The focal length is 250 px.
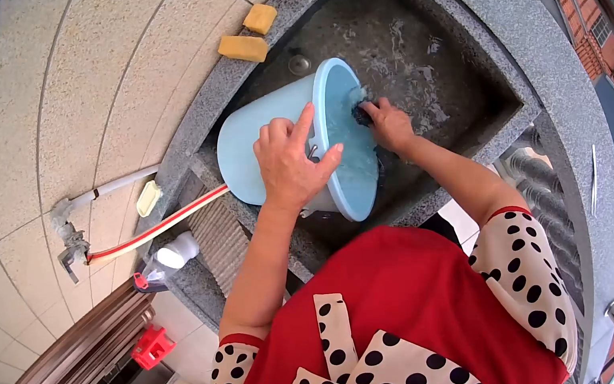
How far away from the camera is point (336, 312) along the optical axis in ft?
0.80

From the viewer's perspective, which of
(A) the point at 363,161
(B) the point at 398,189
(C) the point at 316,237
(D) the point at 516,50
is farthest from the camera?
(C) the point at 316,237

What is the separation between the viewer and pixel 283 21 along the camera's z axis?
0.41 metres

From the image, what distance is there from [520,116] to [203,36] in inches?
25.12

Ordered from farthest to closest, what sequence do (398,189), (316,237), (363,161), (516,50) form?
(316,237) > (398,189) > (363,161) > (516,50)

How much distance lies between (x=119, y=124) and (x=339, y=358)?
1.741 ft

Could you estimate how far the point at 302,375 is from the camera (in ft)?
0.61

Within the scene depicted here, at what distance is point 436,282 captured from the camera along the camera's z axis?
217mm

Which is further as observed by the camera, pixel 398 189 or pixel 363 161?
pixel 398 189

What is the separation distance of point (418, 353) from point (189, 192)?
0.84m

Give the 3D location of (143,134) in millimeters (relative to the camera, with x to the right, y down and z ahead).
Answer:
(-378, -137, 468)

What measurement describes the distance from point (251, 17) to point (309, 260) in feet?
1.88

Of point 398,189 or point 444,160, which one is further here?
point 398,189

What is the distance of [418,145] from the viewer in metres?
0.40

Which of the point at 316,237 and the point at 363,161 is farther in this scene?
the point at 316,237

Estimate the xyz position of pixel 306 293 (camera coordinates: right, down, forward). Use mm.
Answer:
(-1, 131, 300)

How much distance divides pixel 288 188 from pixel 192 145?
0.36 metres

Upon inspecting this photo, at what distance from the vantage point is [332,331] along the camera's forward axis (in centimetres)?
22.4

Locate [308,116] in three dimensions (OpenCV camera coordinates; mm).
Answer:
(2, -105, 333)

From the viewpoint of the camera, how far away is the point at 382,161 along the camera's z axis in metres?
0.57

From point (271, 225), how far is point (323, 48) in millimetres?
491

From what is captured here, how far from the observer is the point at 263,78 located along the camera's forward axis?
61.6 cm

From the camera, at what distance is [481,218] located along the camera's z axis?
29.8 cm
